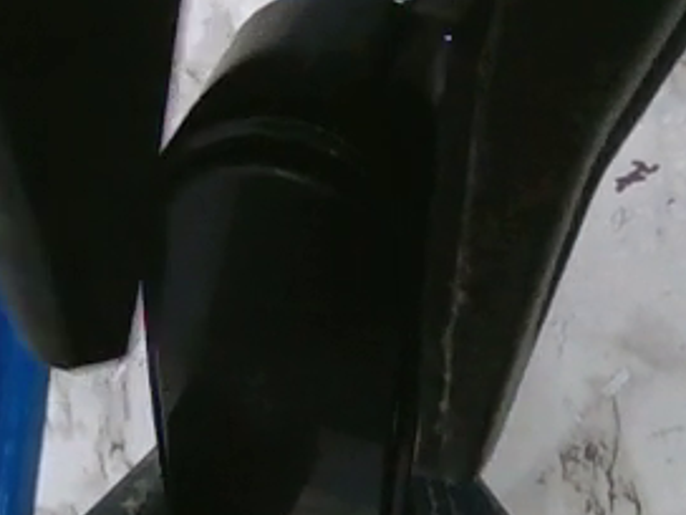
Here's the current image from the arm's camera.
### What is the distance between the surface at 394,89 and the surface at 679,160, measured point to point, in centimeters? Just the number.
13.6

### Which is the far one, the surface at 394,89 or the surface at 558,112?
surface at 394,89

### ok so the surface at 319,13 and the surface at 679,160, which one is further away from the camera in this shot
surface at 679,160

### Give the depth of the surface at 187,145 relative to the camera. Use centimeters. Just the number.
9.2

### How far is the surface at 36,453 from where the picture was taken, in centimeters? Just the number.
22.5

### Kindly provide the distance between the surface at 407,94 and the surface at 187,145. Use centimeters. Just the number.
2.0

